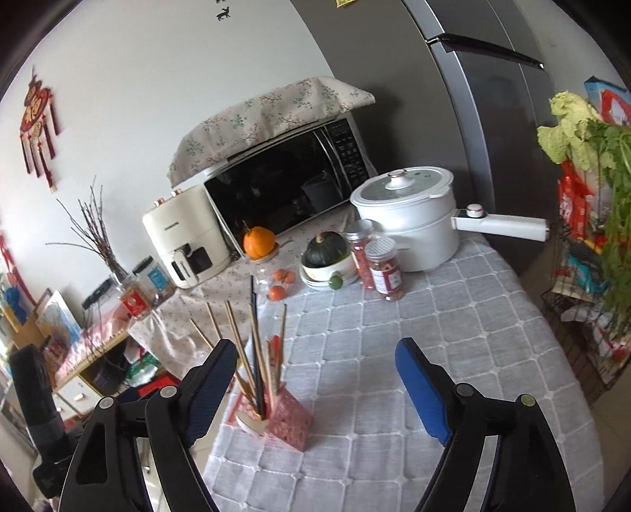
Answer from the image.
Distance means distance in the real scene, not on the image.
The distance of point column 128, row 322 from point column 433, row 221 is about 106 cm.
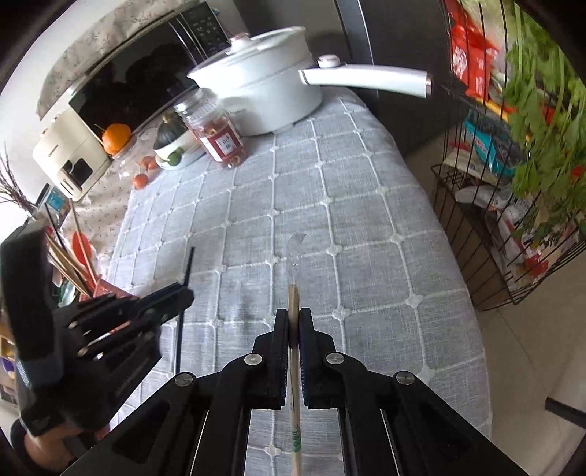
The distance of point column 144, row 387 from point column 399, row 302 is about 35 cm.
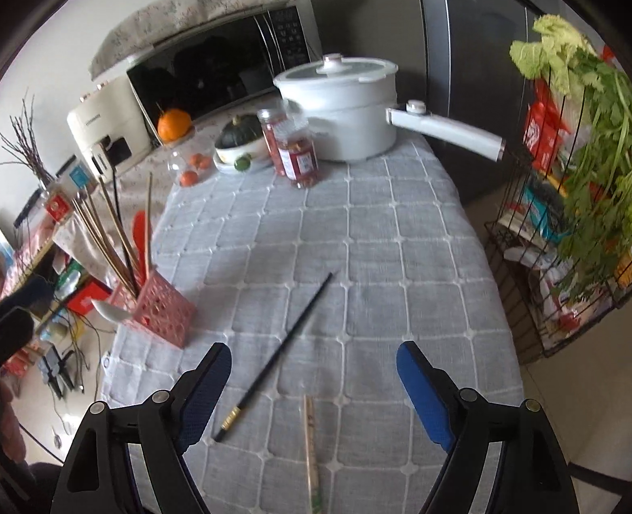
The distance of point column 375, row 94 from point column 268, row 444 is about 51 cm.
